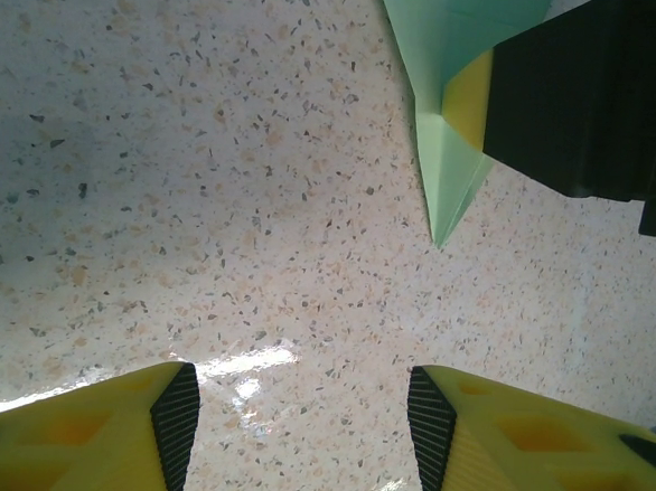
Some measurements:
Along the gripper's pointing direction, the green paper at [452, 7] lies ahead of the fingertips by 141 millimetres.
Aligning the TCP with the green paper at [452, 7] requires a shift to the right.
